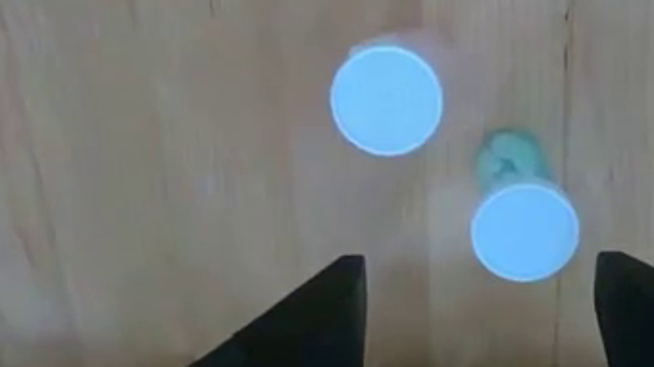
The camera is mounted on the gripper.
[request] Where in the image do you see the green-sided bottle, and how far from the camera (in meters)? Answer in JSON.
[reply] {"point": [526, 225], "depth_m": 0.149}
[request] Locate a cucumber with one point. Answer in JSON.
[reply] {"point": null}
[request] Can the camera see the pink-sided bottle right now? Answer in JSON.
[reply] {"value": true}
